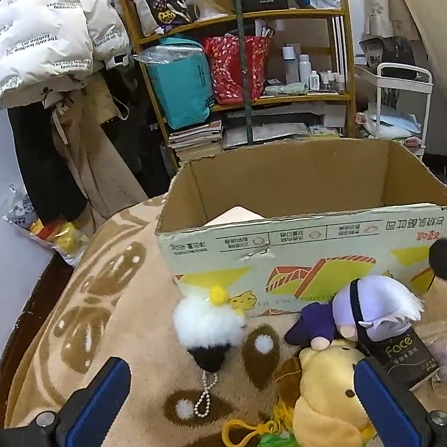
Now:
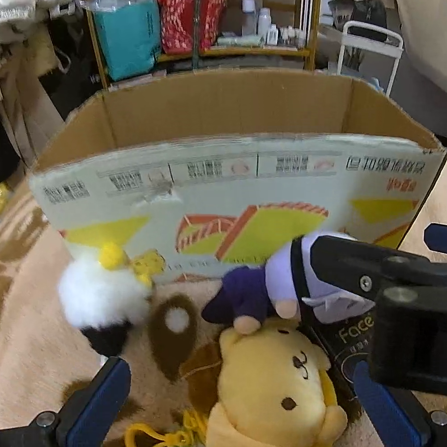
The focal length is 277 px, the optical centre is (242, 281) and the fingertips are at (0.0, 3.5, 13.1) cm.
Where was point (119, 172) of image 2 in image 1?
[232, 236]
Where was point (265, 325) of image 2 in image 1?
[332, 345]
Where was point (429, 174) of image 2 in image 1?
out of view
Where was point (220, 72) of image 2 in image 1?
[285, 143]
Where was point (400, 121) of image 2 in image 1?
[427, 178]
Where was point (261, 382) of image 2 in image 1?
[332, 379]
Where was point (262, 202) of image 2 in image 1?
[329, 256]
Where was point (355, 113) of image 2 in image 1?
[393, 170]
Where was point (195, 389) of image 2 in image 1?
[285, 386]
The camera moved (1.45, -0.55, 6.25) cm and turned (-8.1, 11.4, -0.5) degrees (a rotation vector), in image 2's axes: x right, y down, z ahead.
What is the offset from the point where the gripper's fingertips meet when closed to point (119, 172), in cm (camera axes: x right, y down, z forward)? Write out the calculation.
Match in image 1: (232, 236)
Lens distortion: too large to triangulate
Depth by eye ~ 11.1 cm
Right of the camera ~ -5.7 cm
Down from the camera ~ -5.0 cm
Offset = (right, down, depth) - fingertips = (-5.7, -5.0, 11.1) - (0.0, 3.5, 13.1) = (-5.7, -8.5, -2.0) cm
Between the fingers? no
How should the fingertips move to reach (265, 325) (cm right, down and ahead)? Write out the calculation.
Match in image 1: (332, 345)
Lens distortion: too large to triangulate
Depth by eye ~ 15.1 cm
Right of the camera = (x - centre x) * depth / focal length = (265 - 242) * 15.1 / 277 = 1.3 cm
Down from the camera = (y - centre y) * depth / focal length = (325 - 281) * 15.1 / 277 = 2.4 cm
Offset = (right, down, depth) - fingertips = (1.3, 2.4, 15.1) - (0.0, 3.5, 13.1) = (1.3, -1.1, 2.0) cm
Between the fingers? no
